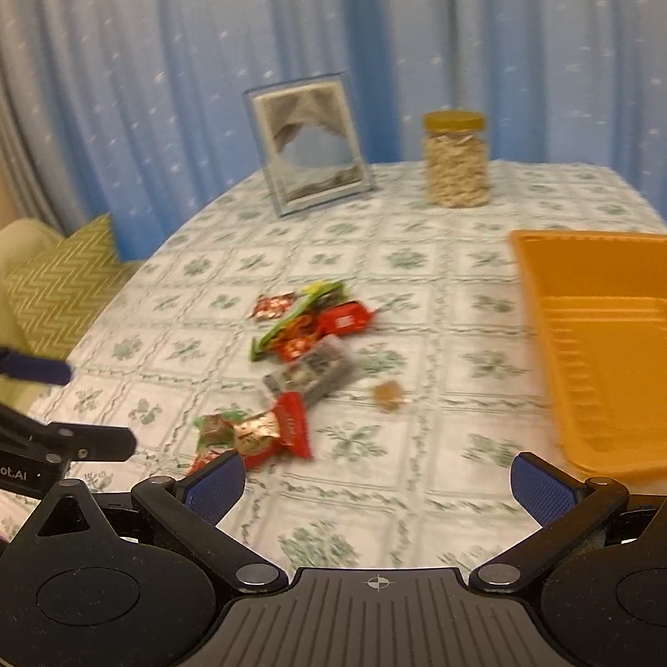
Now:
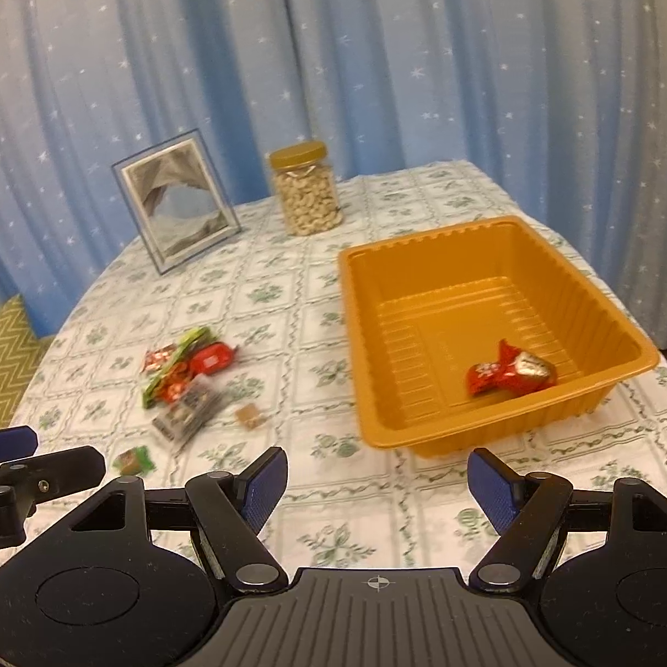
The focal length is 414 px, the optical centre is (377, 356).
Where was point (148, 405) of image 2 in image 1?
[256, 357]
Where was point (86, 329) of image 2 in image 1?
[185, 259]
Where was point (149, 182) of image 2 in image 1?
[282, 117]
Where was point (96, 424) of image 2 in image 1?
[185, 366]
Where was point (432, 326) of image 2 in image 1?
[597, 335]
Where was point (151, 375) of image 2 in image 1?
[263, 323]
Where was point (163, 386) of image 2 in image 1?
[281, 339]
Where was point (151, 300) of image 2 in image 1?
[266, 241]
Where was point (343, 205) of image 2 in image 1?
[490, 185]
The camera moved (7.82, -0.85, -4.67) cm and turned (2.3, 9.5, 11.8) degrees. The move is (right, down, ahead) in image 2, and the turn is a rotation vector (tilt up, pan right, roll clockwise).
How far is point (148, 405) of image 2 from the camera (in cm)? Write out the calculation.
Same point in image 1: (256, 357)
Lens distortion: too large to triangulate
Estimated depth ≈ 39.0 cm
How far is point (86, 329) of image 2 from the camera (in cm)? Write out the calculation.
Same point in image 1: (185, 259)
Lens distortion: too large to triangulate
Estimated depth ≈ 55.3 cm
